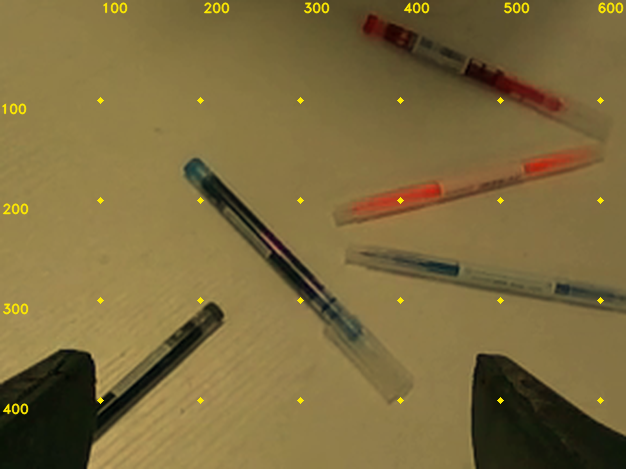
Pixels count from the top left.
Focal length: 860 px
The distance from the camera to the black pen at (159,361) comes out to 14 inches.
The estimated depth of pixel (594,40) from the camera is 19 inches.
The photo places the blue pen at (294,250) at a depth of 15 inches.
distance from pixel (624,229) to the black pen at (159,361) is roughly 10 inches
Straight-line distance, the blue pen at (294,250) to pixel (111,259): 3 inches.
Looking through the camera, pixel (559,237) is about 17 inches away.
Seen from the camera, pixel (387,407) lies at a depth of 15 inches.
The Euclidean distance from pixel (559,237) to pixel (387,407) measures 5 inches.
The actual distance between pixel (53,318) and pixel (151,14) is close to 7 inches.
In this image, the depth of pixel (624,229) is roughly 17 inches.
